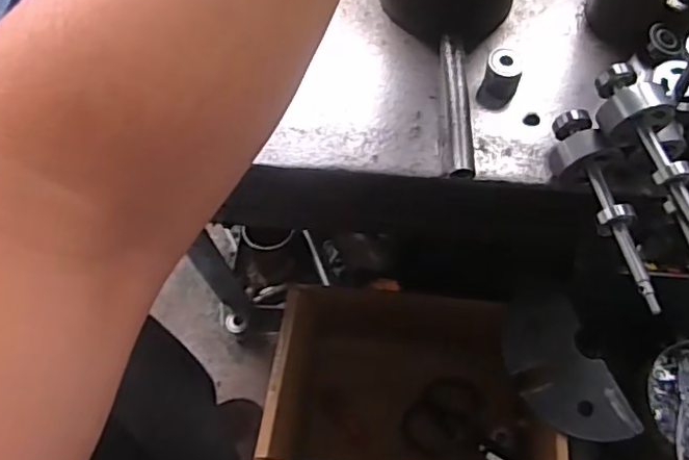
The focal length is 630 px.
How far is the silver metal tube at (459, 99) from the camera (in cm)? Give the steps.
Opposite edges: (452, 39), (460, 178)
True span ~ 11.8 cm
Apparent span = sqrt((460 - 452)**2 + (178 - 39)**2) = 139 px
Distance from the camera = focal length * true span / apparent span = 630 * 11.8 / 139 = 53.5 cm
